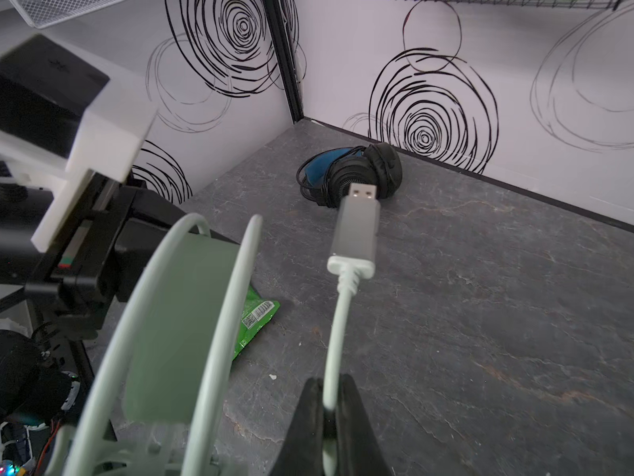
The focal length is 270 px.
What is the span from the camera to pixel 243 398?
1.204 feet

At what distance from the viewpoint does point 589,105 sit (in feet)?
1.279

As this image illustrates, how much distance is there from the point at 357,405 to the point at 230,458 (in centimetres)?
34.4

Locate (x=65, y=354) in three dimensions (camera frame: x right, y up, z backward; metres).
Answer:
(-0.407, -0.177, -0.449)

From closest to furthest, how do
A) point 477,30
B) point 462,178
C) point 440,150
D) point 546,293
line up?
point 546,293 → point 477,30 → point 462,178 → point 440,150

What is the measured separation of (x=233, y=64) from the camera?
2.271ft

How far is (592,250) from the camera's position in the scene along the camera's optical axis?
1.301ft

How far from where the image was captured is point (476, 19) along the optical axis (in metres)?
0.434

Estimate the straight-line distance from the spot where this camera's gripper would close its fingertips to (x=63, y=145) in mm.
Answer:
138

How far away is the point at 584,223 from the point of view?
427 mm

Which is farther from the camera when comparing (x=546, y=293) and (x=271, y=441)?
(x=546, y=293)

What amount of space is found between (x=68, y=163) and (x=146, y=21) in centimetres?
61.5

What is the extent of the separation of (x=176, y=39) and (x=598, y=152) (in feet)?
2.723

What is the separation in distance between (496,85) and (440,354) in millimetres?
450

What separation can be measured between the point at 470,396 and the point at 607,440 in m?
0.131

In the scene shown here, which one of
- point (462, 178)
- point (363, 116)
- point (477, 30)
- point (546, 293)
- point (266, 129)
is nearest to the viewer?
point (546, 293)

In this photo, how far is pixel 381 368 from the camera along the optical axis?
35.5 cm

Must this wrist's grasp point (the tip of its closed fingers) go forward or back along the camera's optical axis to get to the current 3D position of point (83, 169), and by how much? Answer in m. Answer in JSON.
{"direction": "forward", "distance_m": 0.027}

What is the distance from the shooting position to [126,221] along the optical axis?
16.6 cm

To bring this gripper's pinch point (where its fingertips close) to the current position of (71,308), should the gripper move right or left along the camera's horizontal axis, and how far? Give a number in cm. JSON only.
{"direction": "left", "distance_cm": 13.6}

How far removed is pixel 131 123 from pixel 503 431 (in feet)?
1.379

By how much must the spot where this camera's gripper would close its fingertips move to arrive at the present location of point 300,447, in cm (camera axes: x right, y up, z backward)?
(-0.7, 0.4, 3.2)

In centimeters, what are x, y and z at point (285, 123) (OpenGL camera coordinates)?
(-10.1, 35.1, -87.4)

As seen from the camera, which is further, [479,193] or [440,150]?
[440,150]

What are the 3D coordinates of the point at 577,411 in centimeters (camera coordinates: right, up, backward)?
(29.5, -18.3, -28.8)

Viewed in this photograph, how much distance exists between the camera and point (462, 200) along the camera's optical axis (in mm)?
506

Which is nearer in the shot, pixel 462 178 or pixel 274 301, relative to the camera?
pixel 274 301
